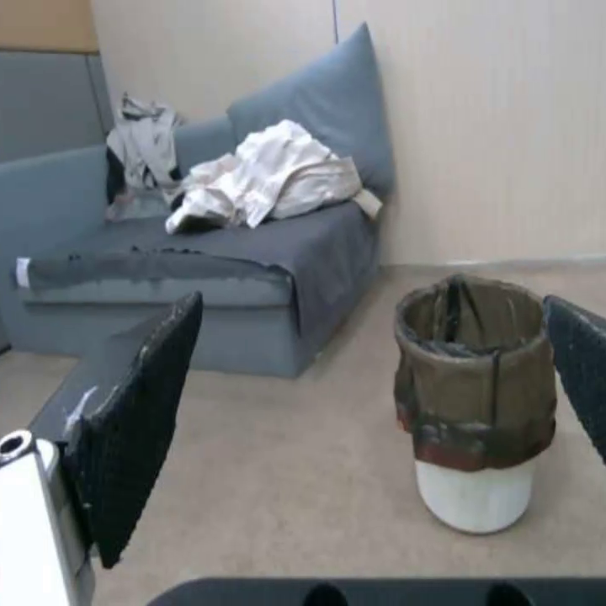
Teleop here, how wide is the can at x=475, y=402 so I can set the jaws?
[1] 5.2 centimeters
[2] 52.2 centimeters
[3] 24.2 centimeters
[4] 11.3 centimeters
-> 3
